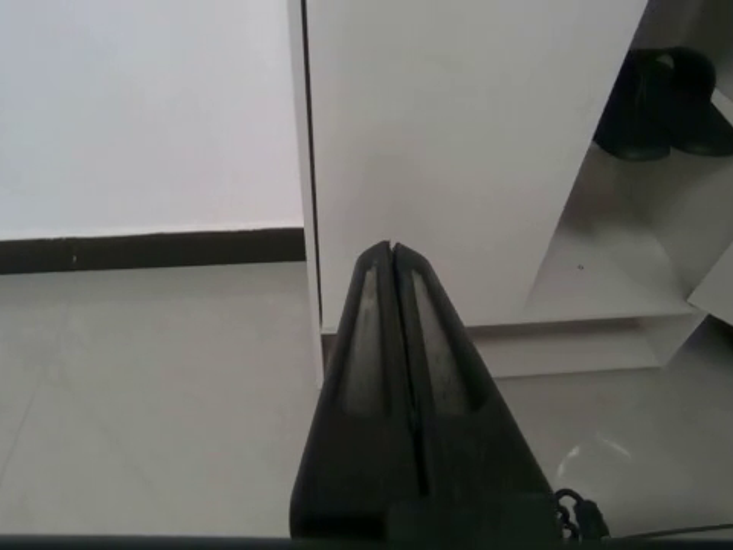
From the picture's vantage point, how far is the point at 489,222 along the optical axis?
47.2cm

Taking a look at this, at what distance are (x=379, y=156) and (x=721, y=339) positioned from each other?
2.117ft

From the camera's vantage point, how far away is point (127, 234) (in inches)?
28.50

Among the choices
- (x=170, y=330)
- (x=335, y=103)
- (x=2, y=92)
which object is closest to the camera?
(x=335, y=103)

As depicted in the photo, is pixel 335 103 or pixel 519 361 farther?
pixel 519 361

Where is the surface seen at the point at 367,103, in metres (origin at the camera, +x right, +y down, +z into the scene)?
(0.000, -0.129, 0.373)

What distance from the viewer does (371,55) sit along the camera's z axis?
0.349 meters

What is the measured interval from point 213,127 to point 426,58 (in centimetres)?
37.1

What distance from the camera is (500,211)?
0.464 meters

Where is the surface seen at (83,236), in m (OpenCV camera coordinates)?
(-0.419, -0.058, 0.716)

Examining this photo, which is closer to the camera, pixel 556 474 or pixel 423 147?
pixel 423 147

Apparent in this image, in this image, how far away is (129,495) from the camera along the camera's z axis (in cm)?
55.6

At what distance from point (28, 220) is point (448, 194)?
23.97 inches

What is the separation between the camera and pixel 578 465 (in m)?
0.612

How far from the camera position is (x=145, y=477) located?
57.1 cm

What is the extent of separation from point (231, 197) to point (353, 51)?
0.411 m

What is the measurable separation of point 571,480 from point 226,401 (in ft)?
1.443

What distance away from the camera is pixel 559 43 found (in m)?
0.360

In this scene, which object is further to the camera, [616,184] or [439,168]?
[616,184]

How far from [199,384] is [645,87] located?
61.9 cm

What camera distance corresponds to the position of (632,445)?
634 millimetres

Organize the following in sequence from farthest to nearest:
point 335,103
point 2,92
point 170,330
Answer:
point 170,330 → point 2,92 → point 335,103

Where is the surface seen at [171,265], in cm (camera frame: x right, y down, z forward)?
(-30.6, -1.6, 76.6)
